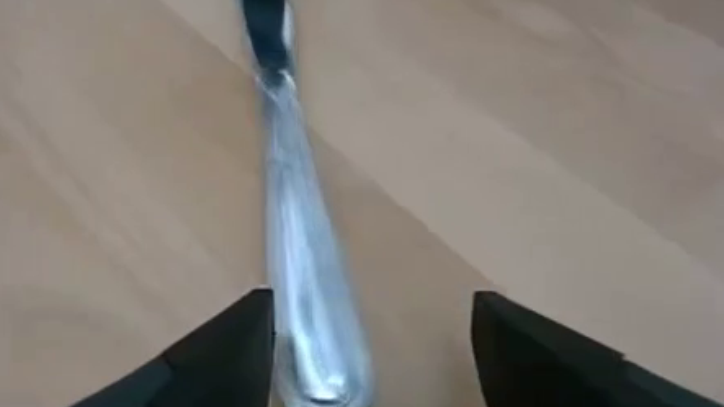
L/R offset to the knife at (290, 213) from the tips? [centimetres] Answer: left by 2
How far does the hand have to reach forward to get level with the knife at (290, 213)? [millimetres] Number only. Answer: 37
